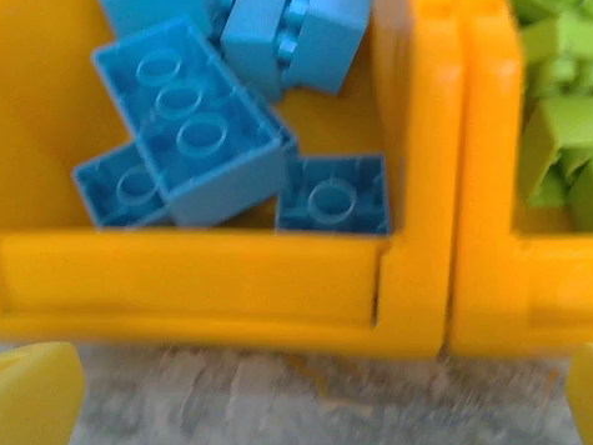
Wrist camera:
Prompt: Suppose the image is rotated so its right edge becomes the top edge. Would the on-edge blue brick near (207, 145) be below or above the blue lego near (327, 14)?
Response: below

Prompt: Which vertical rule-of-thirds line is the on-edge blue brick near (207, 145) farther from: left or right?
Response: right

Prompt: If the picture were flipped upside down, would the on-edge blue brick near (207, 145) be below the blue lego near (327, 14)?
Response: no

